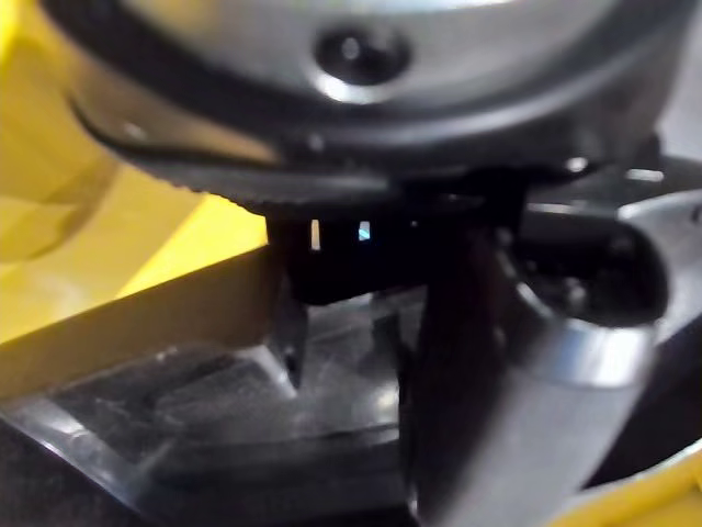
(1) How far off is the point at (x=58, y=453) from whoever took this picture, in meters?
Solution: About 0.097 meters.
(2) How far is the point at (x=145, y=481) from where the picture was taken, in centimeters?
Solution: 11.2 centimeters, roughly.
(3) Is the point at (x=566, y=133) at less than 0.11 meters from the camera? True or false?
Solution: true
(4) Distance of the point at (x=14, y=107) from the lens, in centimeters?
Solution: 14.1 centimeters, roughly.
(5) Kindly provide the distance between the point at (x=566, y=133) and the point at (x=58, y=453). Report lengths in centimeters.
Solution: Looks like 14.9 centimeters.
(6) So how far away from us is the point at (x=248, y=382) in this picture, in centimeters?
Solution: 10.2 centimeters or so.
